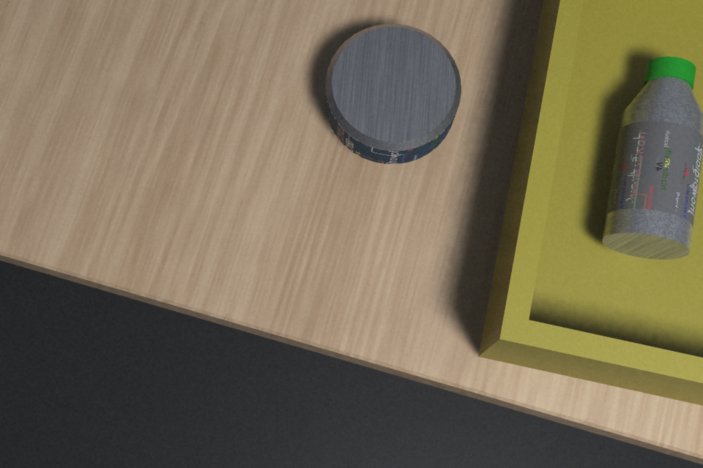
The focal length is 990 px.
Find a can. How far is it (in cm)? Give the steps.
Location: (392, 93)
Endpoints: (393, 24), (393, 164)
Span in the image = 164 - 24 = 140 px
True span ≈ 8.8 cm
Distance = focal length × true span / span in the image = 990 × 8.8 / 140 = 62.2 cm
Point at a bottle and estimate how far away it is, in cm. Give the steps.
Location: (657, 166)
Endpoints: (644, 258), (672, 56)
Span in the image = √((672 - 644)² + (258 - 56)²) = 204 px
True span ≈ 12.6 cm
Distance = focal length × true span / span in the image = 990 × 12.6 / 204 = 61.1 cm
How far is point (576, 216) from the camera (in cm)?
62.7
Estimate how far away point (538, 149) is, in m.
0.561
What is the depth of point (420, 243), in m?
0.623
